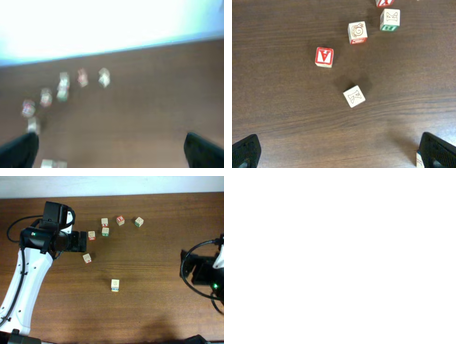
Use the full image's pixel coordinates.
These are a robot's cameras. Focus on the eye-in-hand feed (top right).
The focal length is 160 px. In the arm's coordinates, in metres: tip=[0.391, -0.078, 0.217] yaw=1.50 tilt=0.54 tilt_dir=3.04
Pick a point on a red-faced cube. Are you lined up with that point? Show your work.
Red-faced cube: at (324, 57)
Going straight down, the gripper lands at: (338, 111)
Offset right in the picture ≈ -0.027 m
Offset up in the picture ≈ 0.099 m
Picture right, in the arm's axes = (cos(yaw), sin(yaw)) = (cos(1.50), sin(1.50)) = (0.071, 0.997)
Picture up, in the arm's axes = (-sin(yaw), cos(yaw)) = (-0.997, 0.071)
Move = offset right × picture right + offset up × picture up = -0.027 × (0.071, 0.997) + 0.099 × (-0.997, 0.071) = (-0.101, -0.020) m
Target = tip + move = (0.391, -0.078) + (-0.101, -0.020) = (0.290, -0.098) m
Length of the move = √((-0.101)² + (-0.020)²) = 0.103 m
Lined up (within 0.02 m)? 0.103 ≥ 0.02, so no
